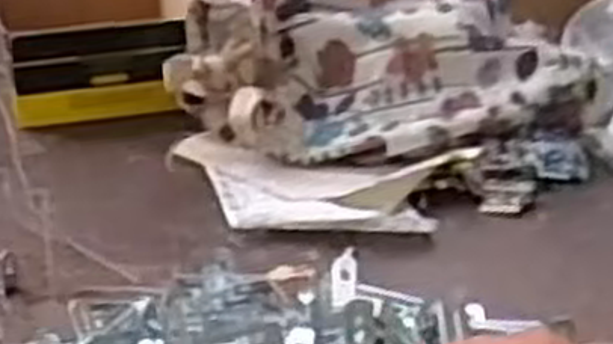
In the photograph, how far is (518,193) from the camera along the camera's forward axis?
2.927ft

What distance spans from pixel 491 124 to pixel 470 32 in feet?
0.253

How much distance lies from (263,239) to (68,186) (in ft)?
0.628

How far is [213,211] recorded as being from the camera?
0.876m

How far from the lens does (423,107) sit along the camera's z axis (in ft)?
3.124

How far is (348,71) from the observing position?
0.986 metres

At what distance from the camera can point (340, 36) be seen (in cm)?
98.3

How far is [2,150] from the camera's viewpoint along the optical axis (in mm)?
1012

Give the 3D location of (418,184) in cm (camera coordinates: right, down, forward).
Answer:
(8.2, 1.0, 88.8)

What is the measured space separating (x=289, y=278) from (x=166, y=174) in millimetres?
213

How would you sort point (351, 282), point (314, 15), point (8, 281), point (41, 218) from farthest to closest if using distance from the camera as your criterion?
point (314, 15) > point (41, 218) > point (8, 281) > point (351, 282)

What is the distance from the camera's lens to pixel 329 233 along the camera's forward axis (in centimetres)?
82.7

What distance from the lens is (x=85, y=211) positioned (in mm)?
885

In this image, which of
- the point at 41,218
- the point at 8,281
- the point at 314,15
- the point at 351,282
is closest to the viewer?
the point at 351,282

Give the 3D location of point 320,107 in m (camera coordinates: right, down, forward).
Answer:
(0.011, -0.053, 0.988)

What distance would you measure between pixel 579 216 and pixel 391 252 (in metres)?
0.143

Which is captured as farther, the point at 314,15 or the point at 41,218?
the point at 314,15

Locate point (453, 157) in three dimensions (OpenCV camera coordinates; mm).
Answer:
(109, -10, 905)

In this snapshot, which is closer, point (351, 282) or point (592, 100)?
point (351, 282)

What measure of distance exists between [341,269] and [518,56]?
1.100ft

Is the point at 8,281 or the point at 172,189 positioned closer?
the point at 8,281

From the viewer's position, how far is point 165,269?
0.783m

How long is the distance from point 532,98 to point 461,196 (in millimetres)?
106
